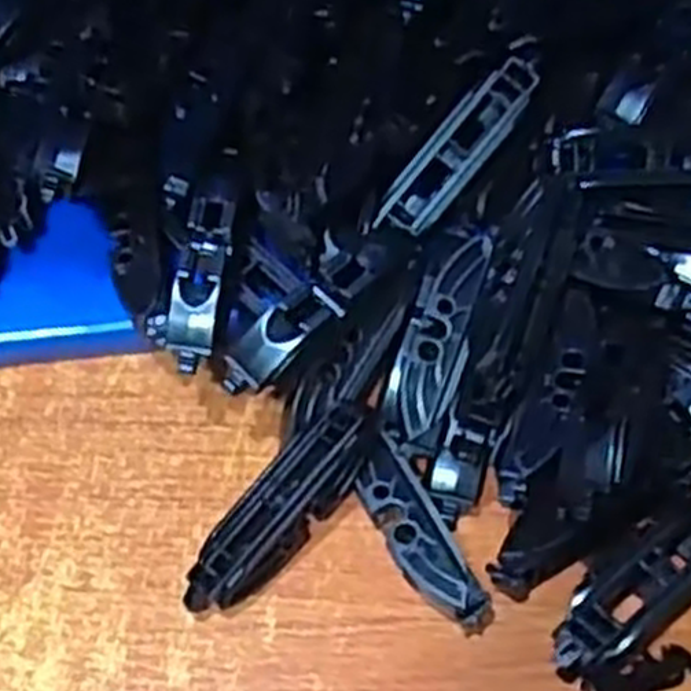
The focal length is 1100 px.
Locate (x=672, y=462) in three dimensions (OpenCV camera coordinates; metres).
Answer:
(0.097, 0.035, 0.333)

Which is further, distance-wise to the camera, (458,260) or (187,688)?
(458,260)

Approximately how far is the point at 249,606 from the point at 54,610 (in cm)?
6.2

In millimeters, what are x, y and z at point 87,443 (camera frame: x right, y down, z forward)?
(-90, 34, 374)

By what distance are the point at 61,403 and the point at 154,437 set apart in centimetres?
3.7

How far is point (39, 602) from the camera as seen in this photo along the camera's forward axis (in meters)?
0.34

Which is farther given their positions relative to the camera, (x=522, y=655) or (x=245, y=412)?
(x=245, y=412)

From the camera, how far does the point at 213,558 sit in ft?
1.10

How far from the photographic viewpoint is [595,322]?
1.180 feet

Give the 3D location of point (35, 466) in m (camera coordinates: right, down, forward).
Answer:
(-0.107, 0.041, 0.368)

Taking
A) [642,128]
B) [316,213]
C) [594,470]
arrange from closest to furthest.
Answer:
[594,470], [316,213], [642,128]

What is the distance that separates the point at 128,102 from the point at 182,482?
0.415ft

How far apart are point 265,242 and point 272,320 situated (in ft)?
0.14

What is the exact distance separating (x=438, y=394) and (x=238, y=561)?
0.268 ft

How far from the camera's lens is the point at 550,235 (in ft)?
1.17

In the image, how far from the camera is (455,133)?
1.273 feet

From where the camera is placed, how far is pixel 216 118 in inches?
15.00

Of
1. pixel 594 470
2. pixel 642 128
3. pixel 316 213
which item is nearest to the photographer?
pixel 594 470

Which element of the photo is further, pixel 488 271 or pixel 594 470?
pixel 488 271

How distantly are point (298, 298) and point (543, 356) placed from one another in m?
0.08

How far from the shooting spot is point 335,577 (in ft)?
1.14

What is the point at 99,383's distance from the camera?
0.39 meters

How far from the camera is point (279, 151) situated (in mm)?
382
